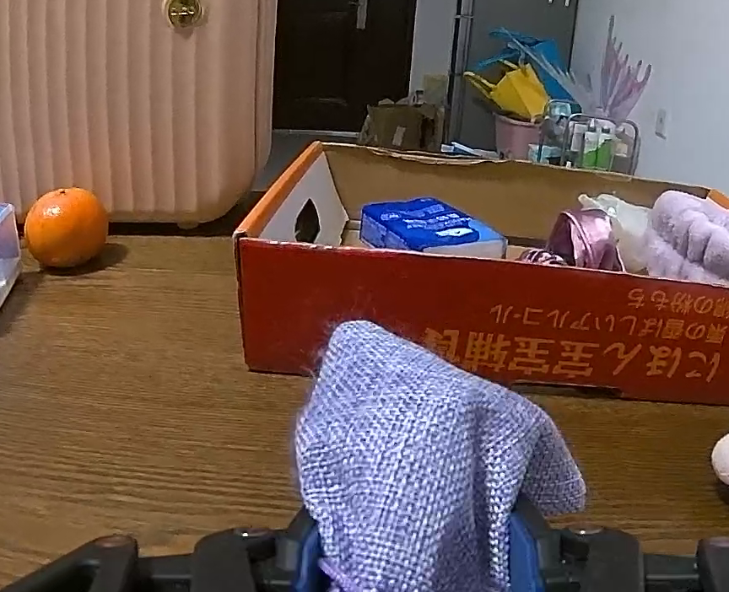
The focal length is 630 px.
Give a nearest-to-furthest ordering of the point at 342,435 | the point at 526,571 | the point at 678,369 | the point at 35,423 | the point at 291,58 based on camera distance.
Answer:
the point at 526,571 < the point at 342,435 < the point at 35,423 < the point at 678,369 < the point at 291,58

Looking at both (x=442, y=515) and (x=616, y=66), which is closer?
(x=442, y=515)

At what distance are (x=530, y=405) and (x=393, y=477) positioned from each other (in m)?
0.045

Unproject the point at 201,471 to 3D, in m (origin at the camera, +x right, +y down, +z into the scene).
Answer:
(-0.068, 0.071, 0.247)

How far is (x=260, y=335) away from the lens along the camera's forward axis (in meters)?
0.306

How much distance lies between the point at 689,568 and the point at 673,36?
77.69 inches

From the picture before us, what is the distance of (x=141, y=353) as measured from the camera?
32.8 centimetres

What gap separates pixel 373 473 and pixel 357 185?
1.313 feet

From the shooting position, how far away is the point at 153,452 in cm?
25.6

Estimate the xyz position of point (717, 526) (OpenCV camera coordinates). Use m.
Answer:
(0.145, 0.094, 0.219)

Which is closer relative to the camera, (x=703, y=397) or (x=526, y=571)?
(x=526, y=571)

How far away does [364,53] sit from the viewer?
4.560 metres

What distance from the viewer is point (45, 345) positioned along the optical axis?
333mm

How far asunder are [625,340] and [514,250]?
0.711 feet

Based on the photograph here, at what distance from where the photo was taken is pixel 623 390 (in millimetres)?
301

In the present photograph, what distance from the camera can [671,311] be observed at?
10.93 inches

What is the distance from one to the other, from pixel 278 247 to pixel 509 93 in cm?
251.8

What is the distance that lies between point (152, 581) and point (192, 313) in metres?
0.290

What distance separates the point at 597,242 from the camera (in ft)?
1.093

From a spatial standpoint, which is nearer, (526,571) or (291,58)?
(526,571)

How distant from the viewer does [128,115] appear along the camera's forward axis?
0.450 metres

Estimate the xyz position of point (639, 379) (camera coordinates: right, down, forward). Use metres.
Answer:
(0.140, 0.041, 0.298)

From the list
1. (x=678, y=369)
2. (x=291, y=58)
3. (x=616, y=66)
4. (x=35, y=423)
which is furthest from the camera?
(x=291, y=58)
